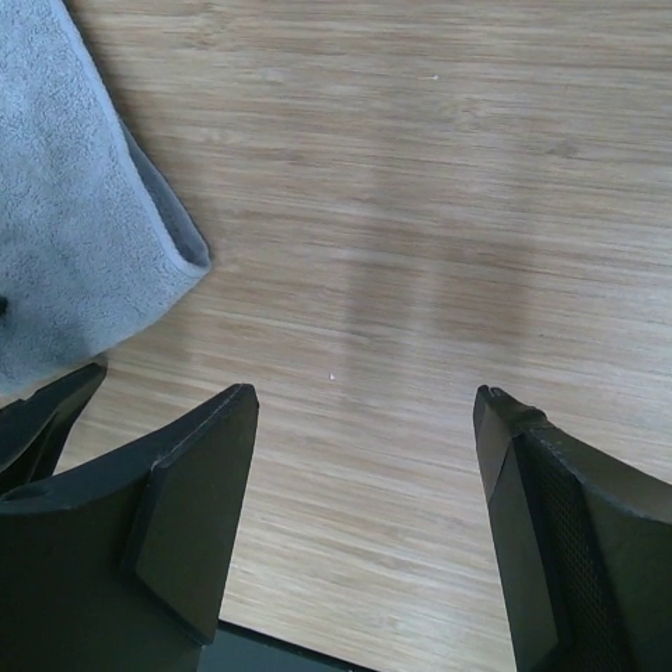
Which direction and how far sideways to align the fingertips with the grey towel located at 42,240?
left: 14.1 centimeters
Determine the axial distance between the fingertips and the grey towel located at 42,240.
10.1 centimeters
